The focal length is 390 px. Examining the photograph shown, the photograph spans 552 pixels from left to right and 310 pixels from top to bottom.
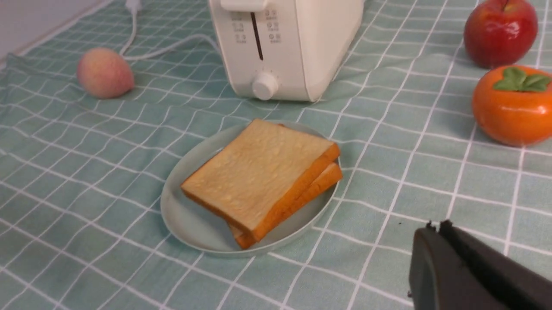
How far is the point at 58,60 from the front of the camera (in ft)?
2.745

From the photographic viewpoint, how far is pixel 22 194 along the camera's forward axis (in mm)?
501

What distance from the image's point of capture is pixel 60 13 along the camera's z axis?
1.093m

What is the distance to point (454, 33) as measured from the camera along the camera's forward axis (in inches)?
22.92

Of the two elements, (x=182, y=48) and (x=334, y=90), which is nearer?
(x=334, y=90)

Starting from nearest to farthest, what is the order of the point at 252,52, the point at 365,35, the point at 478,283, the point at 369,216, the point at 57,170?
the point at 478,283 → the point at 369,216 → the point at 252,52 → the point at 57,170 → the point at 365,35

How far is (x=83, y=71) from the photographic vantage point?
1.940ft

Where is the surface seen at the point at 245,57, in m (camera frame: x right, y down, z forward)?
(-0.048, -0.129, 0.479)

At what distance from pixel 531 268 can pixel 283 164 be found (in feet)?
0.717

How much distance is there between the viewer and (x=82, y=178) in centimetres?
49.9

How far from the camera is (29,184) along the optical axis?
514 mm

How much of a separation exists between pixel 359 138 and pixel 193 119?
0.754 ft

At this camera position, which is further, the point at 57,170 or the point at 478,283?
the point at 57,170

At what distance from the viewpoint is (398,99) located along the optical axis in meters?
0.489

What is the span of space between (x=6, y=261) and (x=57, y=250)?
6.0 cm

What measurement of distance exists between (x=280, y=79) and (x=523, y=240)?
30.5cm

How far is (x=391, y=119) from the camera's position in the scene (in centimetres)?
46.4

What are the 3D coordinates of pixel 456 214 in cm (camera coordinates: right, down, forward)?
(15.4, 4.7, 35.2)

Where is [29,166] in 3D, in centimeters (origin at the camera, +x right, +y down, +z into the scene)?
(-35.5, 0.7, 54.7)

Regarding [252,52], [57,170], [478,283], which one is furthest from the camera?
[57,170]

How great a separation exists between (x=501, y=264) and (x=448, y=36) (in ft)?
1.859

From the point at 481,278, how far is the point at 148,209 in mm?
398
